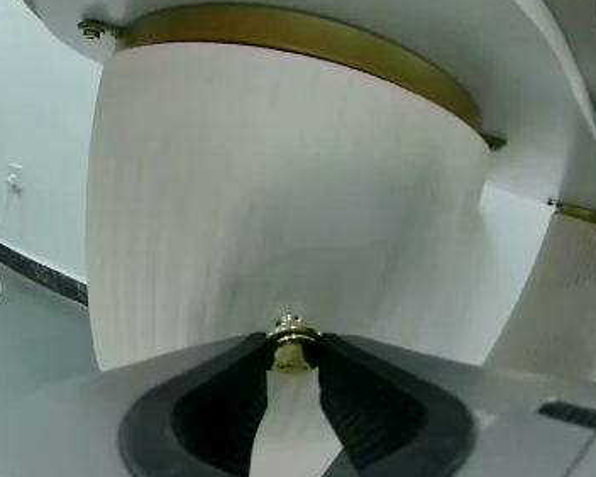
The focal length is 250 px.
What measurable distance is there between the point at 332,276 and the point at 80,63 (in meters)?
1.066

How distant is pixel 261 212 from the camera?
112 mm

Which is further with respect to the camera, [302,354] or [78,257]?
[78,257]

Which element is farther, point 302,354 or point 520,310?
point 520,310

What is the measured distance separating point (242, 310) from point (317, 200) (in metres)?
0.066

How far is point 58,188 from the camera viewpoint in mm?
693

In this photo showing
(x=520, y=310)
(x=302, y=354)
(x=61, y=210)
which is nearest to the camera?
(x=302, y=354)

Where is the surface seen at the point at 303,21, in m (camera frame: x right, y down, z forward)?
(0.003, -0.094, 0.087)

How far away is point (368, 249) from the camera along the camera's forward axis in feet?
0.413

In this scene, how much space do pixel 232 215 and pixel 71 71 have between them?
104.0cm

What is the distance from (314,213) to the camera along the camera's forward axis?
114 mm

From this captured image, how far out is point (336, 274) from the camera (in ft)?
0.415

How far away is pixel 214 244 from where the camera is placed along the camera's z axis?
4.57 inches

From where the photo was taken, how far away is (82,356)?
0.700m

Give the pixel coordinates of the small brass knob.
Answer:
[292, 340]

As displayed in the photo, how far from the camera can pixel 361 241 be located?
12.3 centimetres

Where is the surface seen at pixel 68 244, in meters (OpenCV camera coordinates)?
(-0.842, 0.045, 0.753)

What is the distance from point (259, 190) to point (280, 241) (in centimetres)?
2.5
